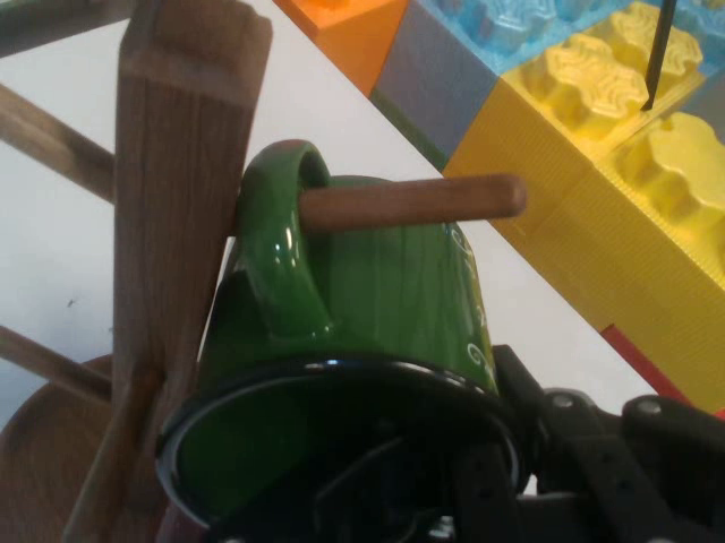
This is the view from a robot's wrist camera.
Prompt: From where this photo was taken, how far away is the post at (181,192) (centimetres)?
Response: 13.1

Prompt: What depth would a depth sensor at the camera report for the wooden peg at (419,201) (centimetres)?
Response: 13.6

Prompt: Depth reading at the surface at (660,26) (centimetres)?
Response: 85.9

